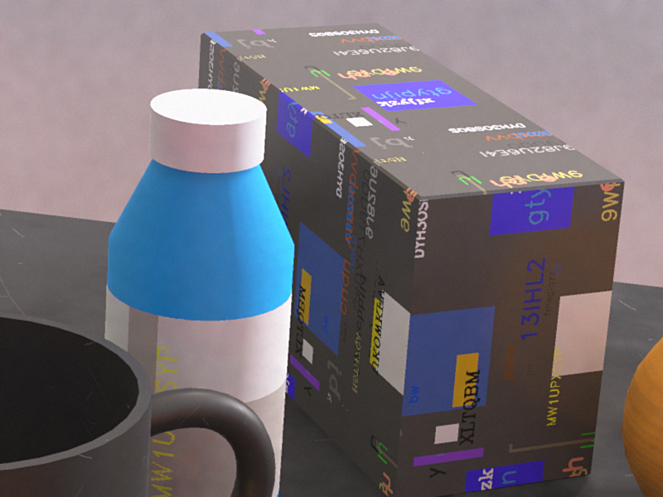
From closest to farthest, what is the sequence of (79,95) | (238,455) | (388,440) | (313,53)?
(238,455) → (388,440) → (313,53) → (79,95)

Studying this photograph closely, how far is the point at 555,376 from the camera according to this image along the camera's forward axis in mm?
687

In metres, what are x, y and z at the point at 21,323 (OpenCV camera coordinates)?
(-0.078, 0.019, 0.596)

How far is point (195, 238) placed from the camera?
23.80 inches

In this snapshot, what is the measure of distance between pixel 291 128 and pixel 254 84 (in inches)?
1.20

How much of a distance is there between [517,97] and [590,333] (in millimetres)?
334

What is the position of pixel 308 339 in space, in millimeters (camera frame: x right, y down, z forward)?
(-7, 28, 726)

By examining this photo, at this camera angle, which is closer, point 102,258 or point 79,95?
point 102,258

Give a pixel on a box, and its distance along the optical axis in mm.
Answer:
(429, 260), 655 mm

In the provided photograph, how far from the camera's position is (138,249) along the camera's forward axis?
60.9cm

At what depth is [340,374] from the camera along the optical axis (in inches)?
27.80

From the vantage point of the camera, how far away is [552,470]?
699 mm

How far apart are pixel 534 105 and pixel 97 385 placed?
1.489 feet

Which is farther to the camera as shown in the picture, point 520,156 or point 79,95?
point 79,95

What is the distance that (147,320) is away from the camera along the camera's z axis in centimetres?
61.2

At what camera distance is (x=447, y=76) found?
0.756 meters

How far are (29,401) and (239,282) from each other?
0.062m

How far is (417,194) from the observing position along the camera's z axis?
64.9cm
